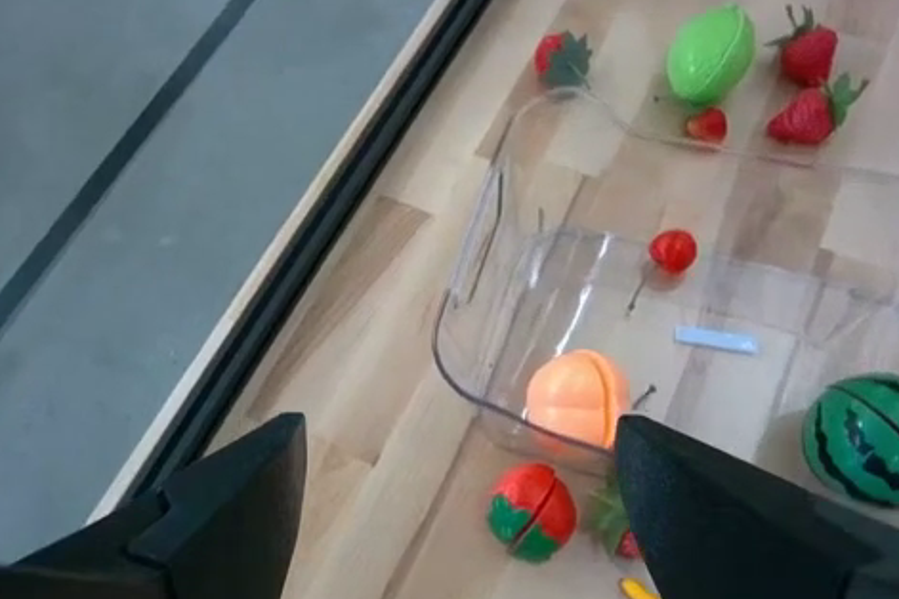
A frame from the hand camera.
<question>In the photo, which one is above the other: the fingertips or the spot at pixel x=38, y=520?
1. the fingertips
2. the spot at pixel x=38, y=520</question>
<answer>1</answer>
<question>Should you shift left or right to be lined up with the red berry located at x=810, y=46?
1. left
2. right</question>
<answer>2</answer>
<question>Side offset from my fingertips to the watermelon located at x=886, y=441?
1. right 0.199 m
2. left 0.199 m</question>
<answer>1</answer>
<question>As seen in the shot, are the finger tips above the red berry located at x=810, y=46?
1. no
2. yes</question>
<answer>1</answer>
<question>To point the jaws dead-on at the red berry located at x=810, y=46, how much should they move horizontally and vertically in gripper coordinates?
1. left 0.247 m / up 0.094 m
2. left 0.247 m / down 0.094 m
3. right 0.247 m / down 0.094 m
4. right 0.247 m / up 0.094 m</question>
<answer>4</answer>
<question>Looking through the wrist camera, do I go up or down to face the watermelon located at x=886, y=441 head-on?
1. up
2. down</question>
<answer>2</answer>
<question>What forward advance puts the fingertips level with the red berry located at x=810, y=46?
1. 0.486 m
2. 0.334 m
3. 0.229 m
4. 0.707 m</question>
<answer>2</answer>
